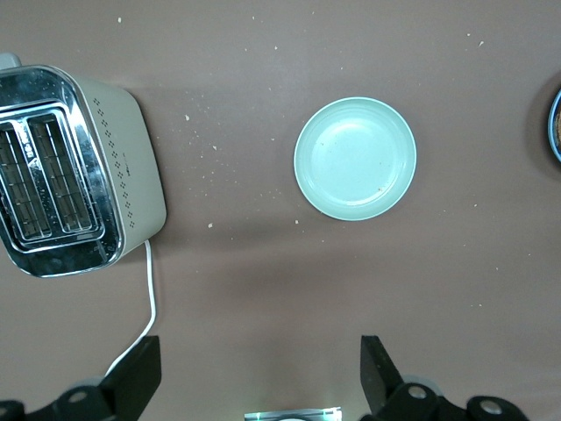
Given pixel <367, 279> and pixel <157, 350>, the farther one from the lens is pixel <367, 279>.
The range from the camera to pixel <403, 189> is 22 inches.
Seen from the camera, pixel <234, 335> lies at a depth of 25 inches.
Pixel <387, 347> is at a depth of 25 inches.
The range from the camera to pixel <366, 144> is 22 inches.
